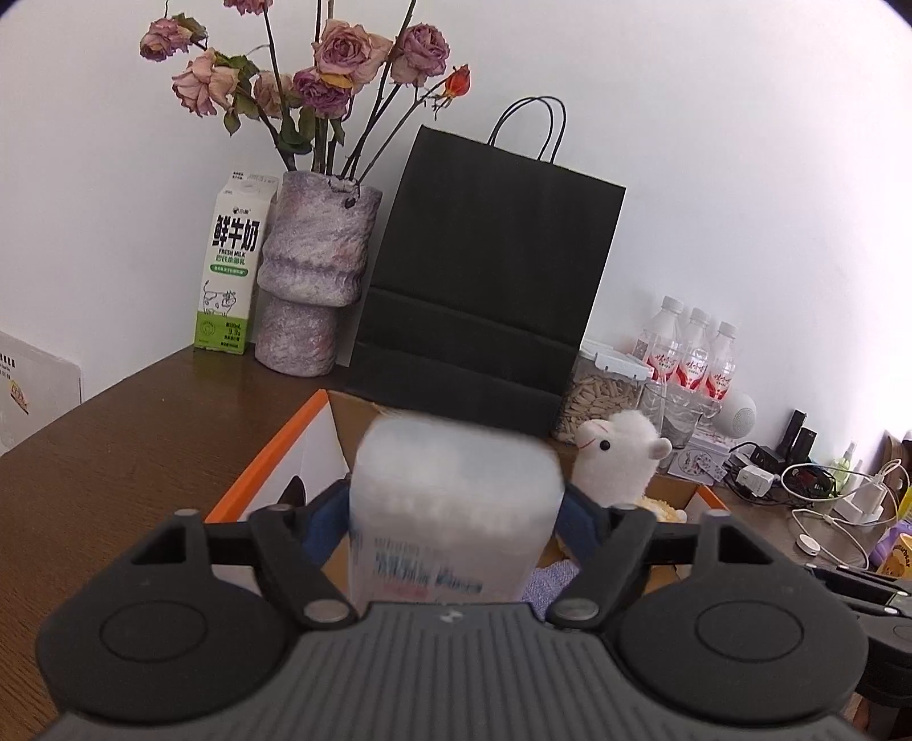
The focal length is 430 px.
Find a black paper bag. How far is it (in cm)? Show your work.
Pixel: (492, 258)
Edges: (377, 257), (587, 319)
Apparent span = sqrt((587 - 377)**2 + (319 - 257)**2) = 219 px
Actual span ~ 25.1 cm
Distance from the camera = focal length * actual span / apparent span = 430 * 25.1 / 219 = 49.3 cm
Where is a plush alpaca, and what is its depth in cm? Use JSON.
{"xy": [622, 448], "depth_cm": 26.5}
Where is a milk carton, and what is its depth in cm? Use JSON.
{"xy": [242, 204], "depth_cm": 44.5}
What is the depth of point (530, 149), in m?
0.517
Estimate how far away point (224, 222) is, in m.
0.445
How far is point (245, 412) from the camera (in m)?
0.380
